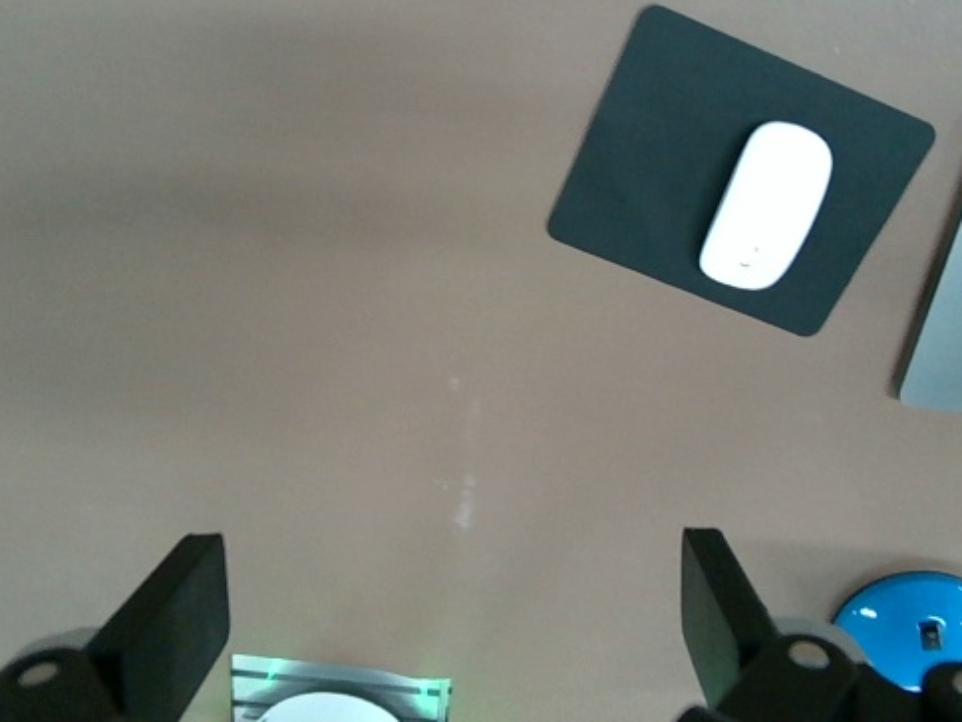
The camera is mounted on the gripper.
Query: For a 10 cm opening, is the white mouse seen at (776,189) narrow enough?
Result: Yep.
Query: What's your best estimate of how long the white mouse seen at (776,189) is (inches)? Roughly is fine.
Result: About 4 in.
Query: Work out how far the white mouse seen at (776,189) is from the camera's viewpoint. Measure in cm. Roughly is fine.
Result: About 48 cm.
